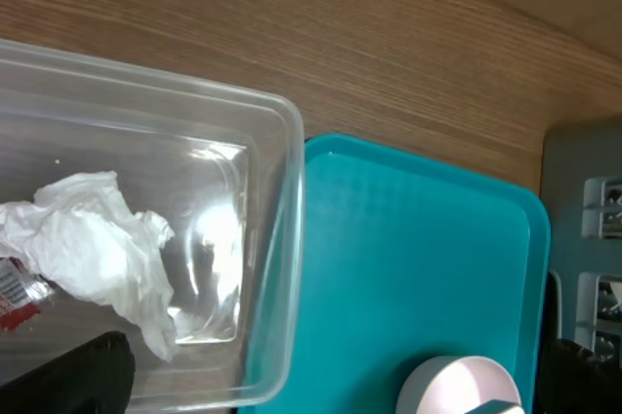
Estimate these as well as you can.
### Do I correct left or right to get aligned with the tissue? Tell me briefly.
Going by the photo, left.

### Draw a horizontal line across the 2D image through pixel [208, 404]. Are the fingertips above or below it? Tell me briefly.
The fingertips appear above pixel [208, 404] in the 2D image.

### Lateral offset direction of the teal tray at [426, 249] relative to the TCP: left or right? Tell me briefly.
Right, as far as I can tell.

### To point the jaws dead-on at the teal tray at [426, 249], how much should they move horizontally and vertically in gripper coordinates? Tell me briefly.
Shift 8.5cm right and 15.2cm down.

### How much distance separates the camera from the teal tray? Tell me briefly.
Depth: 41.8cm.

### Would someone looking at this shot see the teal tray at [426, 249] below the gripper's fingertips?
No.

